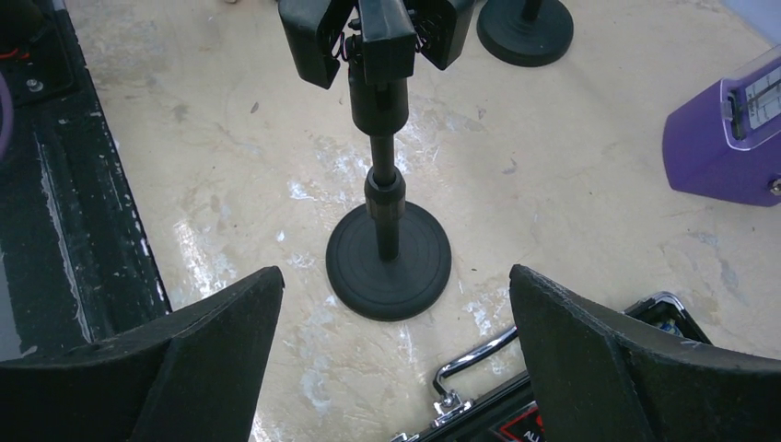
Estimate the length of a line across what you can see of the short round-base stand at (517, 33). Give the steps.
Real size ≈ 10.6 cm
Opposite edges: (478, 33), (573, 33)
Size in pixels = 573 − 478 = 95 px
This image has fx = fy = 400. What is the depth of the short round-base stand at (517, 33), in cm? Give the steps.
Depth = focal length × real size ÷ size in pixels = 400 × 10.6 ÷ 95 = 44.6 cm
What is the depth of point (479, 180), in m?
0.389
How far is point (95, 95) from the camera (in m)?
0.420
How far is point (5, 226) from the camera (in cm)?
35.8
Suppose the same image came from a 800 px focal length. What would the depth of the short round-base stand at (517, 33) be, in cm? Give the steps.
Depth = focal length × real size ÷ size in pixels = 800 × 10.6 ÷ 95 = 89.3 cm
